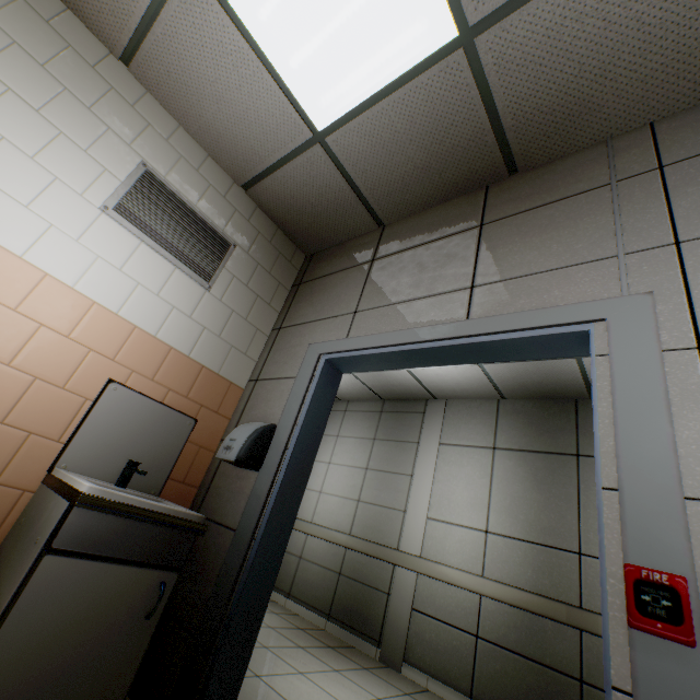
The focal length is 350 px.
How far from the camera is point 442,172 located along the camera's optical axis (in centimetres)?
229

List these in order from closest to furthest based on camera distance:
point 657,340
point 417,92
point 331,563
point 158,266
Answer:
point 657,340, point 417,92, point 158,266, point 331,563

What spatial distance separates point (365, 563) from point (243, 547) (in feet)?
11.5

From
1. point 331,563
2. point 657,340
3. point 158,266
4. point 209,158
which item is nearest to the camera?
point 657,340

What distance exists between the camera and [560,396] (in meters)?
4.31

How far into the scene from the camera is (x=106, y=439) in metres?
2.01

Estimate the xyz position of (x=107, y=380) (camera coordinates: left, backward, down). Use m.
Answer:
(1.42, -2.05, 0.18)

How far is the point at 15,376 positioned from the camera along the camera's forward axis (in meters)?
1.75

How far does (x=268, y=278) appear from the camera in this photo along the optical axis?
3.02 metres

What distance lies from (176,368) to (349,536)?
153 inches

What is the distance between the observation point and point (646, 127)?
5.79 feet

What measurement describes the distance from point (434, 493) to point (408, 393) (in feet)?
4.96

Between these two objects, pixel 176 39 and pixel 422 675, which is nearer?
pixel 176 39

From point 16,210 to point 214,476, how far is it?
185cm

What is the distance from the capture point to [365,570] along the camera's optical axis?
468 cm

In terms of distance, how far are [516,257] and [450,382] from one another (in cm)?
317

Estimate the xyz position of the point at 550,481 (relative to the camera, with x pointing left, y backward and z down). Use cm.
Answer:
(-228, -398, 150)

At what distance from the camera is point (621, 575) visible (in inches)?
38.5

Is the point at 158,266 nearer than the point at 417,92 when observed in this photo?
No

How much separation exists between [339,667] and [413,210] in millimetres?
4257

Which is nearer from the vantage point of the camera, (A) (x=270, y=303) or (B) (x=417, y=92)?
(B) (x=417, y=92)

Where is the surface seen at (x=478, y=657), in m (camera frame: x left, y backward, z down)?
(-1.30, -3.54, 3.11)

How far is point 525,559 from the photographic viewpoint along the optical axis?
374 cm
